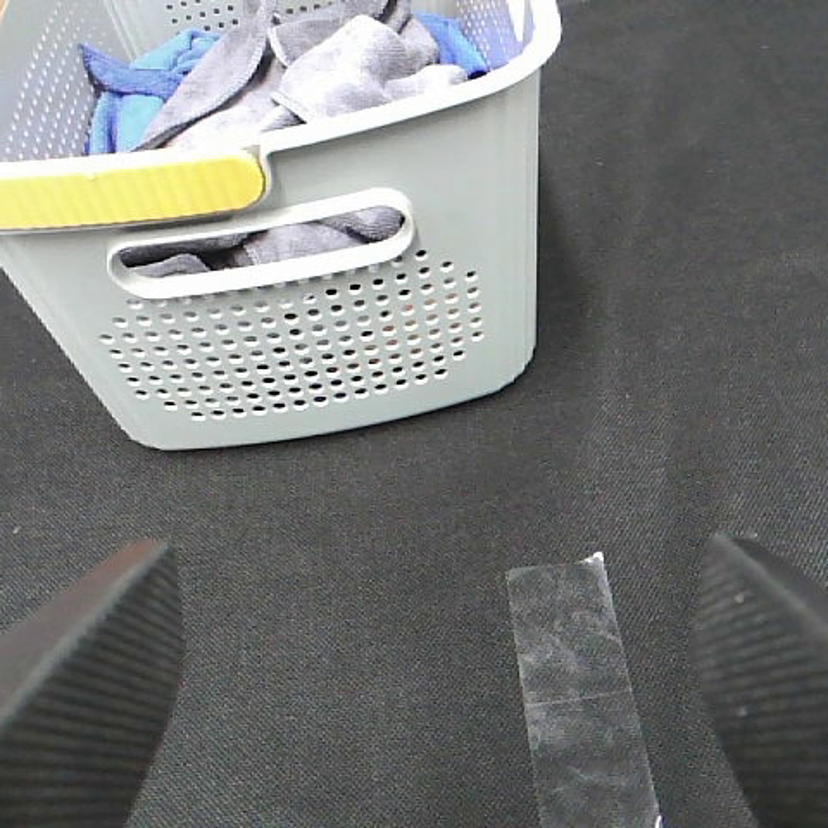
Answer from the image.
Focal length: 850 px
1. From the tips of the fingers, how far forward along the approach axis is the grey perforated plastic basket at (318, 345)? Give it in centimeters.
27.3 centimeters
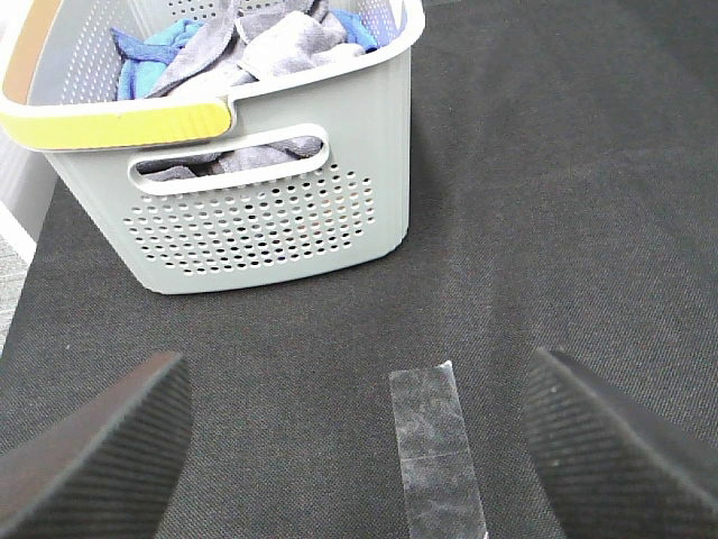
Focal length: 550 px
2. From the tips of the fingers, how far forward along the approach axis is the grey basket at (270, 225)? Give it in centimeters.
27.3 centimeters
